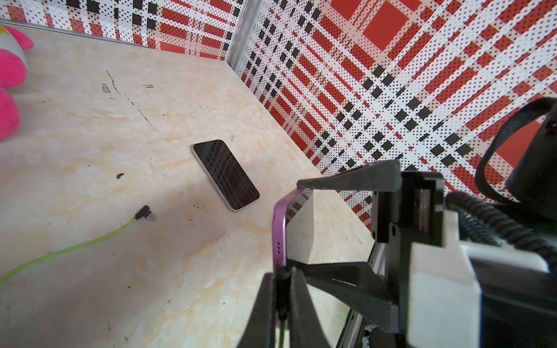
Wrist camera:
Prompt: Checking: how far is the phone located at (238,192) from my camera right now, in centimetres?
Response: That's 36.4 centimetres.

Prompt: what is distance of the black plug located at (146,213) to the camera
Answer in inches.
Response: Roughly 10.4 inches from the viewpoint.

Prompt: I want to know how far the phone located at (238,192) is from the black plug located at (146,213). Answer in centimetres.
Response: I'd say 14.5 centimetres.

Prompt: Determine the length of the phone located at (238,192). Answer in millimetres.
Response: About 149 millimetres, I think.

